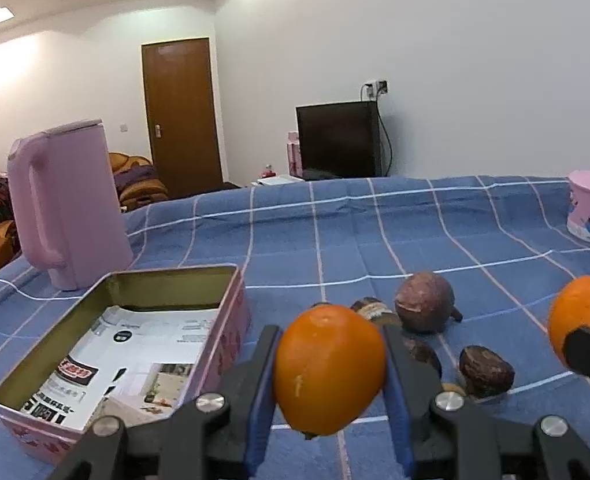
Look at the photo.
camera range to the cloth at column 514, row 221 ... 0.451 m
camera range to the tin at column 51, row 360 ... 0.226 m
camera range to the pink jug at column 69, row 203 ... 0.386 m
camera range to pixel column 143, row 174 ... 3.364 m
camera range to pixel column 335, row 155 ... 2.001 m
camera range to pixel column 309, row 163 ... 2.261 m
